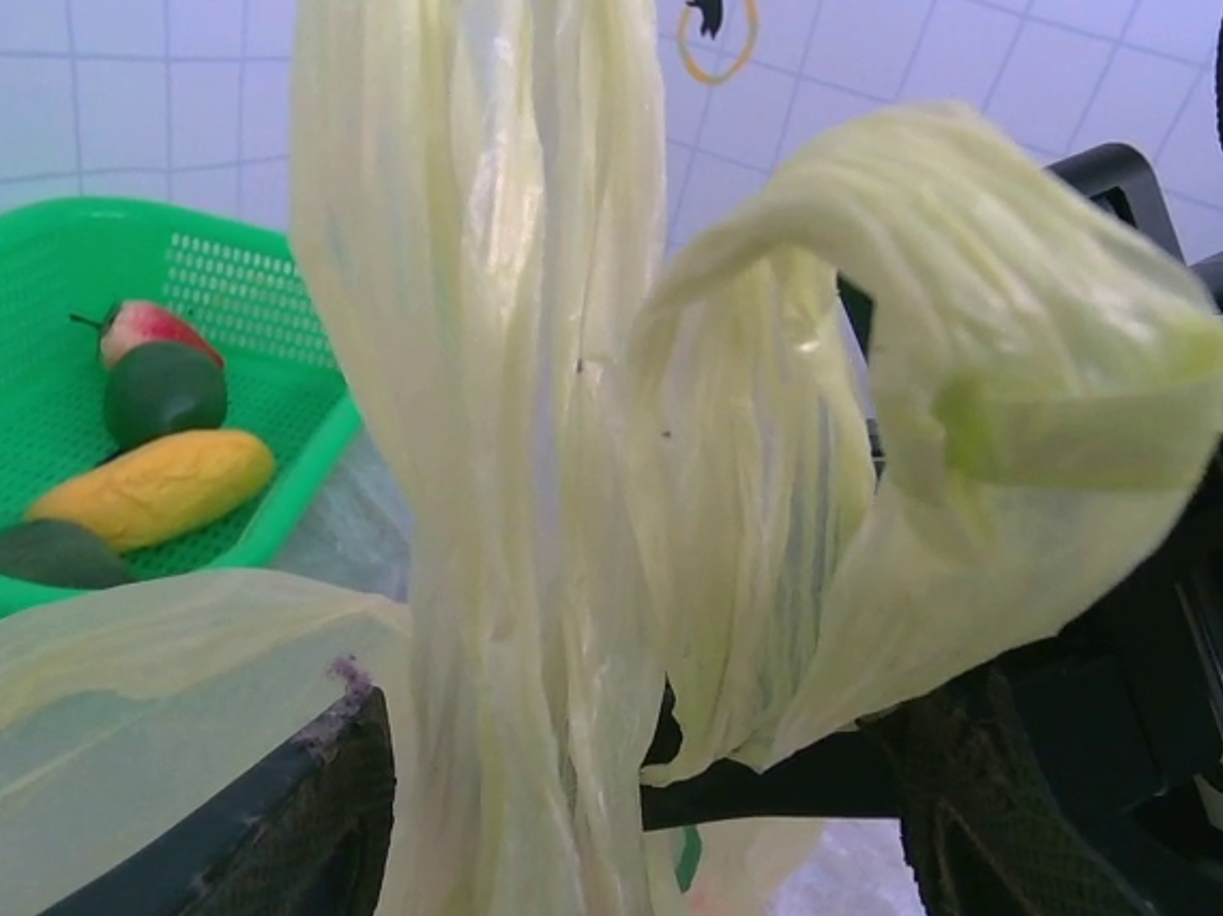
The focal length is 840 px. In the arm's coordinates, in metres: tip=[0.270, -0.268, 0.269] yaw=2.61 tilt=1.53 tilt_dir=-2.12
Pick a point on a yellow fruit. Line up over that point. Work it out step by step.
Yellow fruit: at (187, 479)
Where the gripper would land: (605, 840)
Gap right in the picture ~ -0.188 m
Gap up in the picture ~ 0.299 m
Picture right, in the arm's axes = (cos(yaw), sin(yaw)) = (cos(2.61), sin(2.61)) = (-0.862, 0.507)
Picture up, in the arm's axes = (-sin(yaw), cos(yaw)) = (-0.507, -0.862)
Move = gap right * picture right + gap up * picture up = -0.188 * (-0.862, 0.507) + 0.299 * (-0.507, -0.862) = (0.010, -0.353) m
Goal = tip + move = (0.270, -0.268) + (0.010, -0.353) = (0.280, -0.621) m
Distance to move = sqrt(0.010**2 + (-0.353)**2) = 0.353 m
Lined up before moving (within 0.02 m)? 0.353 >= 0.02, so no
